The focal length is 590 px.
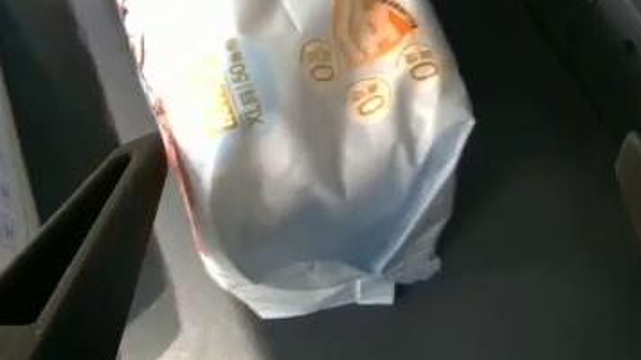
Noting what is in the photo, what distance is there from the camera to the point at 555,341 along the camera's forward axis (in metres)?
0.21

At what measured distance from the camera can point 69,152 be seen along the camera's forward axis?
23.6 centimetres

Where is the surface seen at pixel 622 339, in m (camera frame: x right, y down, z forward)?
(0.108, 0.057, 0.207)

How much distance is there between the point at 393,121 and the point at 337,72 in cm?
1.6

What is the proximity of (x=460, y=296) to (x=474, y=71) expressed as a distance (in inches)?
3.69

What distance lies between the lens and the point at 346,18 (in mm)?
128

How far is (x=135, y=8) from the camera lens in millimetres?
134

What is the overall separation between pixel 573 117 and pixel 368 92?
0.479 ft

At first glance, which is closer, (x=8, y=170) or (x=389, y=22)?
(x=389, y=22)

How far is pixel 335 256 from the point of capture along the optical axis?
12.0 cm

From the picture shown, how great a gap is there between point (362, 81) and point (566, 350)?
13.9cm

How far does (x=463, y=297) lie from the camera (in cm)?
21.2

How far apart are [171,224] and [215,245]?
112 millimetres

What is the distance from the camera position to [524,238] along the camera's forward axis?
8.64 inches

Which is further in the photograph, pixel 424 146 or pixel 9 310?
pixel 424 146

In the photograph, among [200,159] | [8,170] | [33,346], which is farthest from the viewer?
[8,170]

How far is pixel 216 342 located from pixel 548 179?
13.9 cm

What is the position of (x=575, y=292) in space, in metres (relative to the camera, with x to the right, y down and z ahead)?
(0.093, 0.041, 0.213)

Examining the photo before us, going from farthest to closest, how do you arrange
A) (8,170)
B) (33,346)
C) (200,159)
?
(8,170)
(200,159)
(33,346)

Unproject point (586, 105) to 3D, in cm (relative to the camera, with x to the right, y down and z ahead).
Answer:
(10.9, -3.1, 23.7)

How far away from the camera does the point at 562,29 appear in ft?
0.77

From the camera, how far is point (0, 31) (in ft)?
0.84

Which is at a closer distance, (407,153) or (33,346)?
(33,346)
